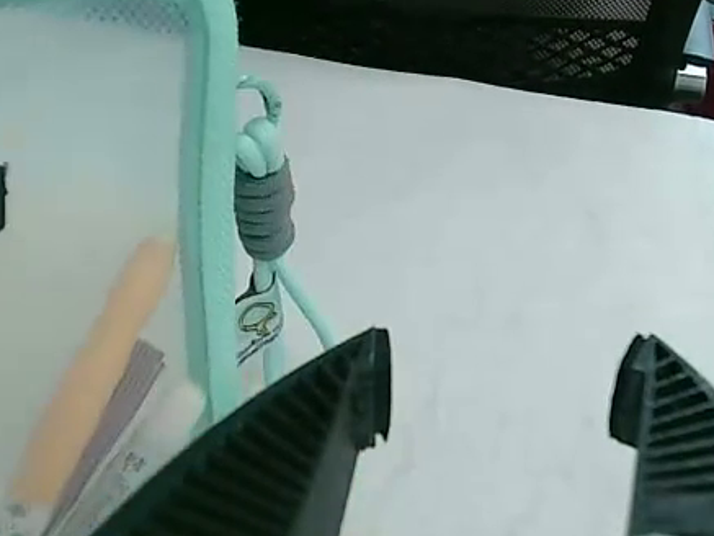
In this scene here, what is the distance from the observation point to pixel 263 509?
9.3 centimetres

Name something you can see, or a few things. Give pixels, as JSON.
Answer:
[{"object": "orange pencil", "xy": [102, 365]}, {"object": "pouch", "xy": [58, 159]}]

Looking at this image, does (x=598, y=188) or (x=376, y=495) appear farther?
(x=598, y=188)

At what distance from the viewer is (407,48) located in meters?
0.65

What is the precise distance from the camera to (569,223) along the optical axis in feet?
1.19

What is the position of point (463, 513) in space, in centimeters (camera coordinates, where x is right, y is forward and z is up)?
(3.8, 26.5, -8.7)

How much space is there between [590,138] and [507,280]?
121 mm

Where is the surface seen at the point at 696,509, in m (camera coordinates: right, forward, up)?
(0.040, 0.086, -0.028)

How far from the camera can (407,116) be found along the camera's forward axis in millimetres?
427

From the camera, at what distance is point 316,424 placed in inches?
4.30

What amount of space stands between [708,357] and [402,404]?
13.1 centimetres

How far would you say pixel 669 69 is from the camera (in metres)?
0.61

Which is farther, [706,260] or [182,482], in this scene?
[706,260]

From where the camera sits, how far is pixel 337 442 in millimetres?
111

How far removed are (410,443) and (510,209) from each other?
14.1 centimetres

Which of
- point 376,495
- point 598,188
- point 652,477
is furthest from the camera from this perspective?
point 598,188

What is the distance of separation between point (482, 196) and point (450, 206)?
0.02 meters

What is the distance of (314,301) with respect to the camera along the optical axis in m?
0.33
